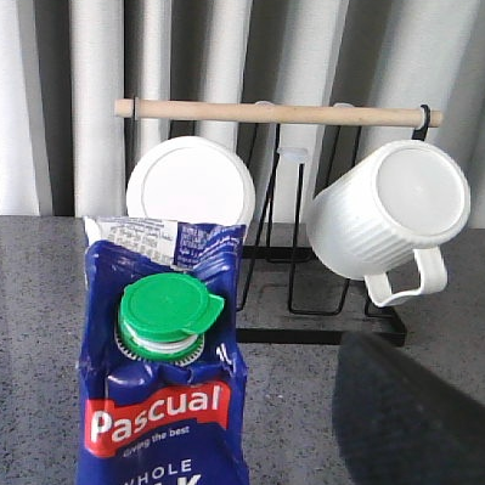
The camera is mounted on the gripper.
How wide must the gripper open to fit around the cup near (x=401, y=204)?
112 mm

